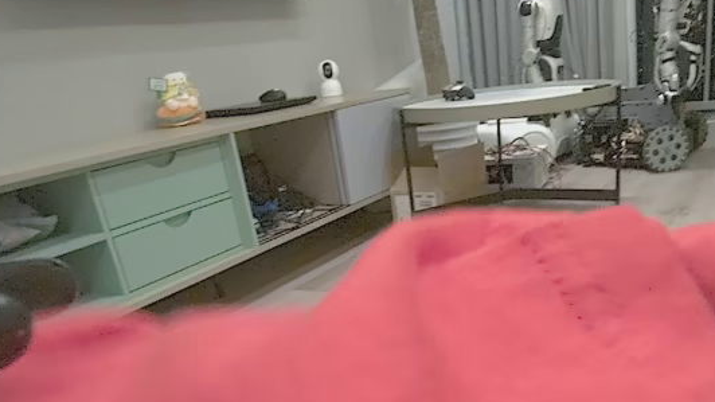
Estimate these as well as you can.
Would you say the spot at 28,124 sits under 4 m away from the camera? Yes
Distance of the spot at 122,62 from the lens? Along the camera's viewing axis, the spot at 122,62 is 2.15 m out.
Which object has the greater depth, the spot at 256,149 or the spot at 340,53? In terms of distance to the camera, between the spot at 256,149 and the spot at 340,53 the larger belongs to the spot at 340,53.
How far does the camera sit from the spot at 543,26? The spot at 543,26 appears at a camera distance of 3.29 m.
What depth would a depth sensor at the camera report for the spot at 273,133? The range from the camera to the spot at 273,133 is 2.45 m.
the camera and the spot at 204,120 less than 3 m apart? Yes
